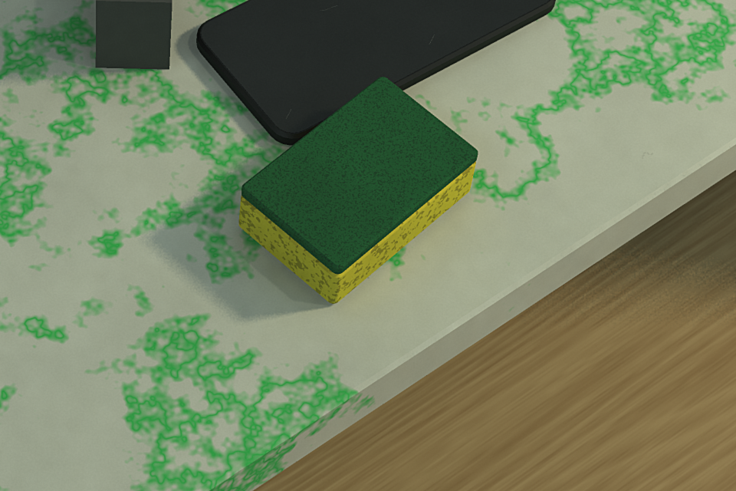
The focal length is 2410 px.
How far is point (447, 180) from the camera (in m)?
1.024
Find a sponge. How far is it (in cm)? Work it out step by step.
Pixel: (356, 189)
Edges: (274, 256), (437, 119)
Apparent size = √((437 - 274)² + (256 - 119)²) = 213 px
True size ≈ 9.3 cm
Depth = focal length × true size / apparent size = 2410 × 9.3 / 213 = 105.2 cm
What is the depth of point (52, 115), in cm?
105.9
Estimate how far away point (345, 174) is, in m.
1.020
